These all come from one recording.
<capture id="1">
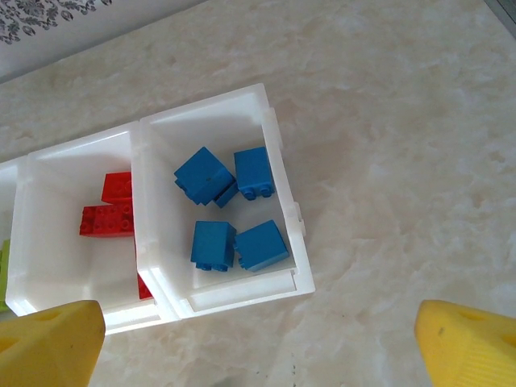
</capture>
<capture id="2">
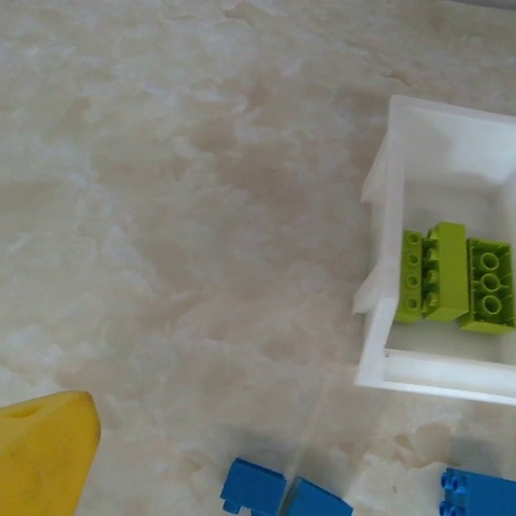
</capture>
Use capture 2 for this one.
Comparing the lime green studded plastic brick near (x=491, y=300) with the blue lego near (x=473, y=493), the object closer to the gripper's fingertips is the blue lego.
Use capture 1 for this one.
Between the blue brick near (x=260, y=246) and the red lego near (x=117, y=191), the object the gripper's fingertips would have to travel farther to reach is the red lego.
